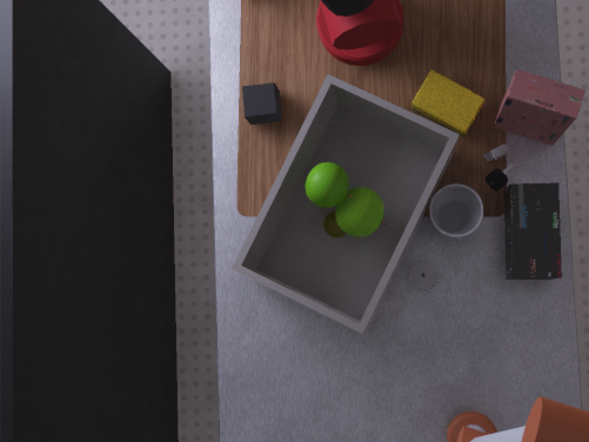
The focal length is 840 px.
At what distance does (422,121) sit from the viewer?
114.6cm

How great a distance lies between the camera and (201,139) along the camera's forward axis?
2078 mm

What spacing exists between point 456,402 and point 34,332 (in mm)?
635

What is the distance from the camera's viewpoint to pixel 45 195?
4.400 feet

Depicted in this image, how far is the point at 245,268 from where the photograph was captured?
115.8cm

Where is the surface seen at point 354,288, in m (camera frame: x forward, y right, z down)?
(1.251, 0.089, 0.101)

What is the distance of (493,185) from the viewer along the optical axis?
1.239m

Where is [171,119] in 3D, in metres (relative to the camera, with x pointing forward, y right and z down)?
(2.085, -0.301, -0.248)

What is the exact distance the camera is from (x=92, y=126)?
61.31 inches

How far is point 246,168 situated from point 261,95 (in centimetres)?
11.6

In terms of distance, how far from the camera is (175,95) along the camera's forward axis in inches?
82.61

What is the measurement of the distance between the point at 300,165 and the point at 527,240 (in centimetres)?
33.9

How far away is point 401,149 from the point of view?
1.264 m

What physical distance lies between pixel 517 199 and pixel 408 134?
194mm

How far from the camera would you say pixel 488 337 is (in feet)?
4.008

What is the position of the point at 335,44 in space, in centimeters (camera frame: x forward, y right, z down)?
(118.4, 5.8, -24.7)

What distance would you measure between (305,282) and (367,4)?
41.3 cm
